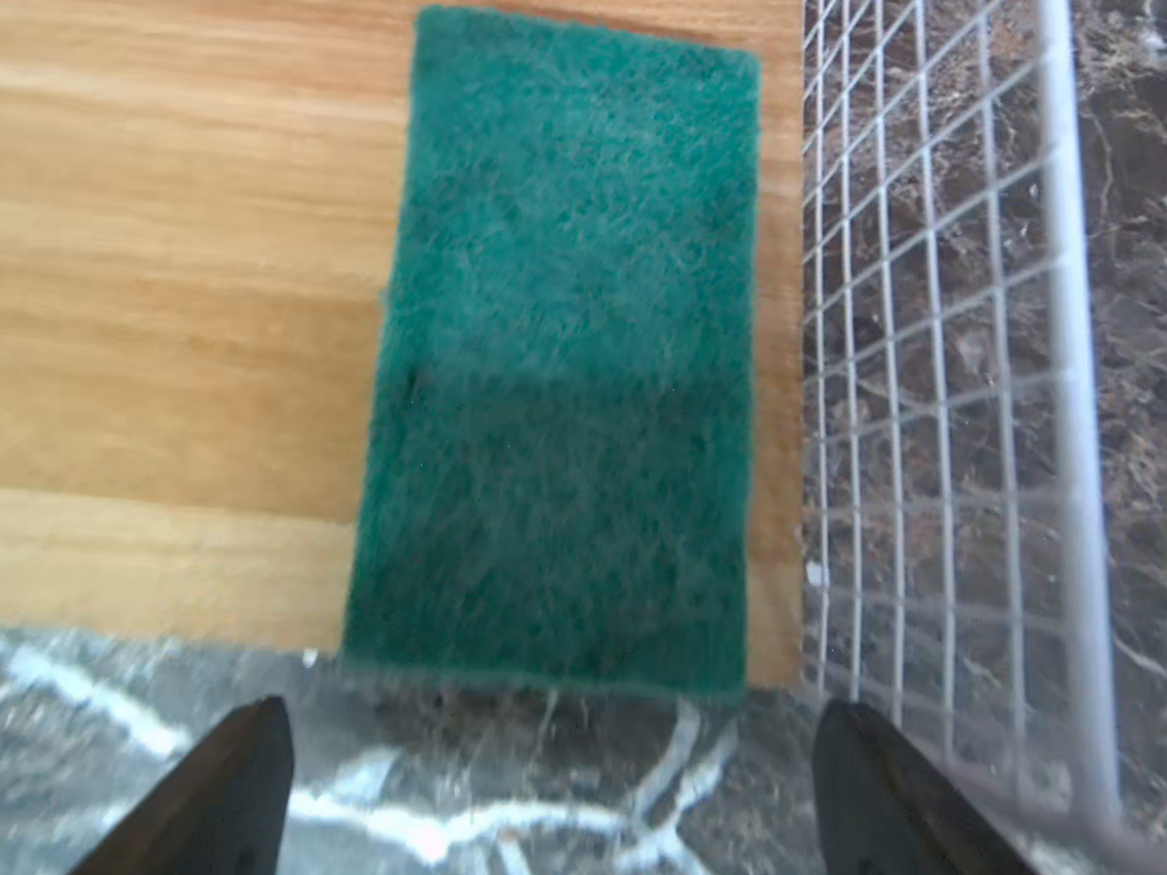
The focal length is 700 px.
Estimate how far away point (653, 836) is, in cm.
14.2
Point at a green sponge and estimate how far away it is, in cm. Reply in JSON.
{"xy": [551, 538], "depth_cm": 12.1}
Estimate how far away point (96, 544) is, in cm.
13.1
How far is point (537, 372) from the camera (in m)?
0.127
